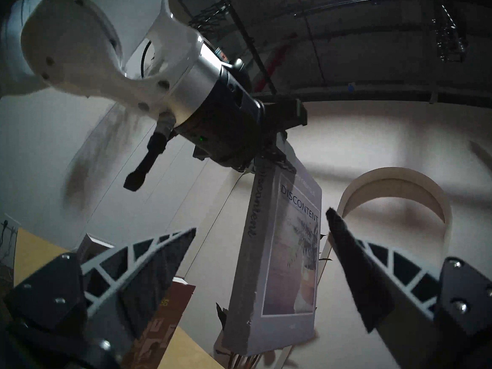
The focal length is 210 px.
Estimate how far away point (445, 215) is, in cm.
131.9
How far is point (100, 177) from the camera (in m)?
1.693
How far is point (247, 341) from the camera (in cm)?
16.6
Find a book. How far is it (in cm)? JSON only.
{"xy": [273, 292], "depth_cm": 20.8}
